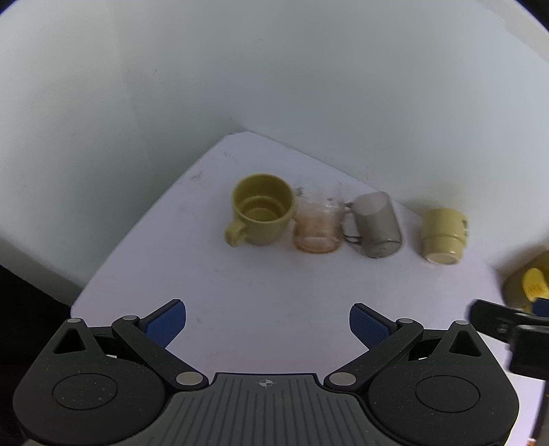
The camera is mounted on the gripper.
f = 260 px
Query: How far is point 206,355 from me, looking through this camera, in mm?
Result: 308 mm
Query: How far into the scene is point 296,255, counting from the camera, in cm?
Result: 38.9 cm
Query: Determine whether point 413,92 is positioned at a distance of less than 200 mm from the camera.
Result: no
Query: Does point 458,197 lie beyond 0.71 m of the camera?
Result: no
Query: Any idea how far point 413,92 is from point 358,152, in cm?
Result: 16.3 cm
